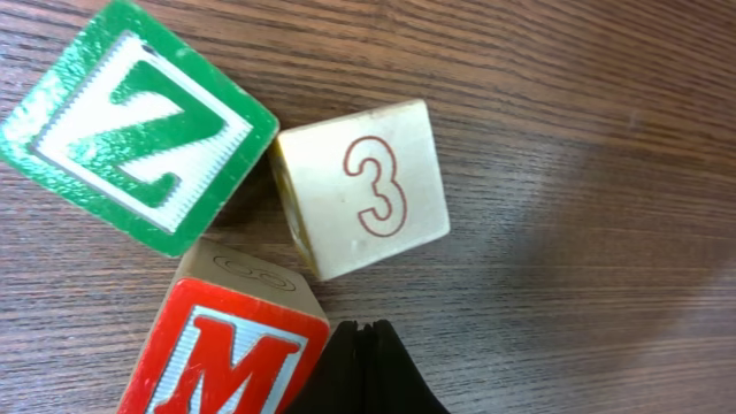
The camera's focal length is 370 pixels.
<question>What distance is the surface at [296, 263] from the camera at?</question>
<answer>10.0 centimeters</answer>
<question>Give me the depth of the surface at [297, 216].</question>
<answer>7.1 centimeters</answer>
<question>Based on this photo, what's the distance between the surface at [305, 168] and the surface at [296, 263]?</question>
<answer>4.0 centimeters</answer>
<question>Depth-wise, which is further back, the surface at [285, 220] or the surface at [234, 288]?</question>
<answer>the surface at [285, 220]</answer>
